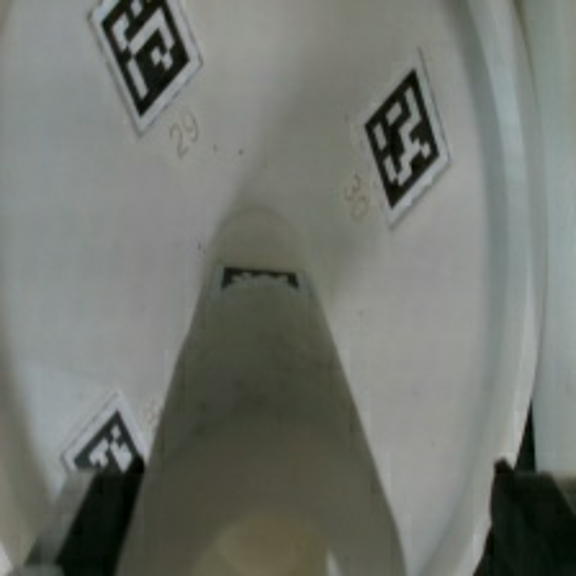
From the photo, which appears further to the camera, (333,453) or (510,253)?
(510,253)

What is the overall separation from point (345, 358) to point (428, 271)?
0.04m

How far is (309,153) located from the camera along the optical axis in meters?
0.14

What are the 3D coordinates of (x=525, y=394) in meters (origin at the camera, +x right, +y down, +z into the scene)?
(0.087, 0.023, 0.152)

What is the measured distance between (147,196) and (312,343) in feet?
0.28

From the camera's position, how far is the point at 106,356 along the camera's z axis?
14.4 centimetres

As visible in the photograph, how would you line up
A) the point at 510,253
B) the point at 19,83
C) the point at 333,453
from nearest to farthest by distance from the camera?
1. the point at 333,453
2. the point at 19,83
3. the point at 510,253

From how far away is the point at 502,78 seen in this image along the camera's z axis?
136mm

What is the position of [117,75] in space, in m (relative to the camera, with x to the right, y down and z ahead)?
(-0.056, -0.038, 0.132)

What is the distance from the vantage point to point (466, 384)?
159mm

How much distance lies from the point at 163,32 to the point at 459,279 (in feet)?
0.38

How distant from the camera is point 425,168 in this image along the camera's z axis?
14.6 centimetres

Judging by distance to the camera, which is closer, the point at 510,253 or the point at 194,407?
the point at 194,407

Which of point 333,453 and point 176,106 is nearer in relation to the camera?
point 333,453

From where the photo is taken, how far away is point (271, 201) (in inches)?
5.62

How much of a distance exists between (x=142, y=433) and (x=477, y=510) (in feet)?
0.43

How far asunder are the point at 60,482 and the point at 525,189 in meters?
0.18

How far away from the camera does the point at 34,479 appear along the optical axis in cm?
14.6

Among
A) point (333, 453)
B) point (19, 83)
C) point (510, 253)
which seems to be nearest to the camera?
point (333, 453)

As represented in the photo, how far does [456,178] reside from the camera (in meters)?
0.15

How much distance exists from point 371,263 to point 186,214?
6.7cm

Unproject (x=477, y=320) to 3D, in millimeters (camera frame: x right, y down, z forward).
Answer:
(71, 8, 156)

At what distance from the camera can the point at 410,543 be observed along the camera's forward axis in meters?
0.17
